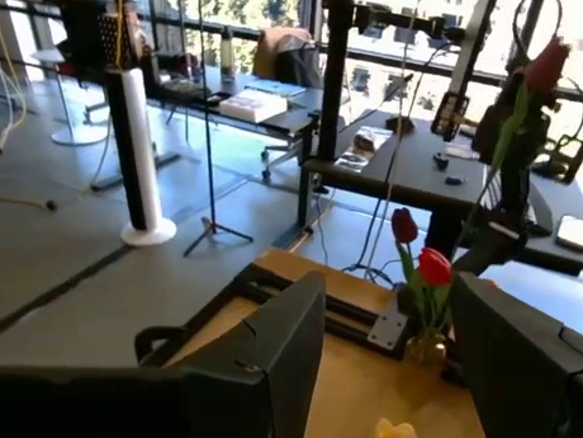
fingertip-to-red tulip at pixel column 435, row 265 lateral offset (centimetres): right: 8.8
